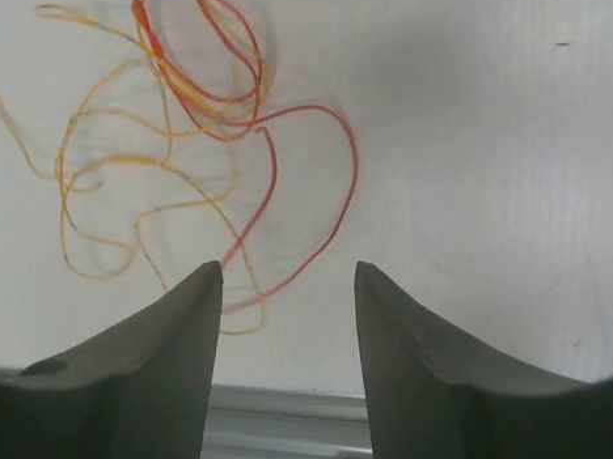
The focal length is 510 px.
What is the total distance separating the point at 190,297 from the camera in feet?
0.369

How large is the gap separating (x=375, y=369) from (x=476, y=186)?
142mm

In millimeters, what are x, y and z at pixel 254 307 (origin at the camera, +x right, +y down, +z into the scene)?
(-30, 45, 303)

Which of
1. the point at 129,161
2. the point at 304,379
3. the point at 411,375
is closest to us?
the point at 411,375

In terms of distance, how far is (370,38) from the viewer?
221 mm

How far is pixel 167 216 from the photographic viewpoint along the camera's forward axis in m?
0.292

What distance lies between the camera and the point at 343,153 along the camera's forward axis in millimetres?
245

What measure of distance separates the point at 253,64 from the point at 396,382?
0.603 ft

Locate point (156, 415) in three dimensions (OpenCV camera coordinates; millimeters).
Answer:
(-24, 29, 82)

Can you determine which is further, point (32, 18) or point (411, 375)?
point (32, 18)

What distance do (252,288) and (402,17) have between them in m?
0.165

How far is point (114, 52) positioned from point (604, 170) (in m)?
0.237

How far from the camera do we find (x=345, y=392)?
31.2cm

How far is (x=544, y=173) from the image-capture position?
0.742 feet

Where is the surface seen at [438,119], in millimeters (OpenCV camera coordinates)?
(58, -49, 228)

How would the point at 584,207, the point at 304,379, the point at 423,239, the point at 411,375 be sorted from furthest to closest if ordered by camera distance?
the point at 304,379 > the point at 423,239 > the point at 584,207 > the point at 411,375

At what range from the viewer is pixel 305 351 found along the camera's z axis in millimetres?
307

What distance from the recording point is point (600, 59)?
207mm

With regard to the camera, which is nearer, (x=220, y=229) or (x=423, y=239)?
(x=423, y=239)

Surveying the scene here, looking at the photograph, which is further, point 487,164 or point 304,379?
point 304,379

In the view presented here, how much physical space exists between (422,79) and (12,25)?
22.0 centimetres

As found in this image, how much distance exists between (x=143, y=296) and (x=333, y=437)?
147 mm

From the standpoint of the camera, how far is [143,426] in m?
0.075
